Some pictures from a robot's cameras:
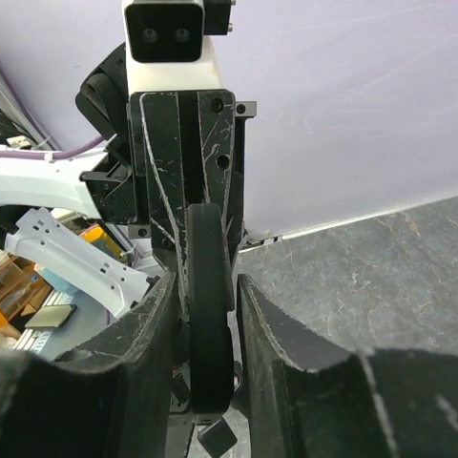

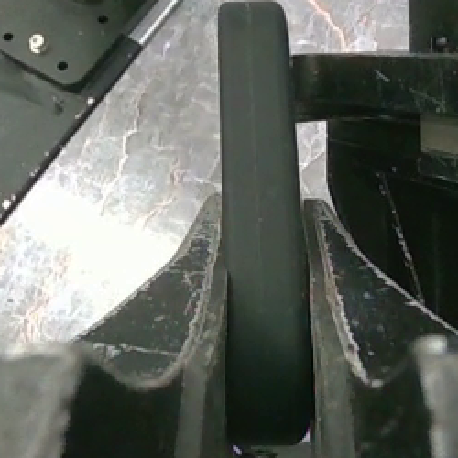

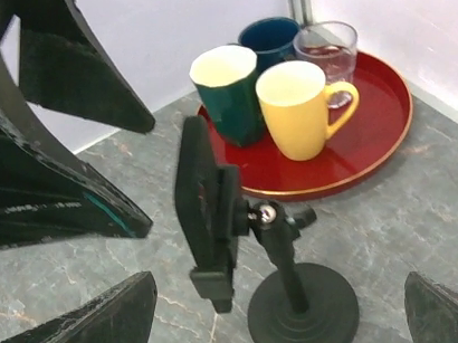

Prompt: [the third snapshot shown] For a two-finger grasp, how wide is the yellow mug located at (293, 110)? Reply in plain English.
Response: About 112 mm across.

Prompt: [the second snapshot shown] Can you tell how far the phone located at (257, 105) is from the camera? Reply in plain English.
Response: 117 mm or so.

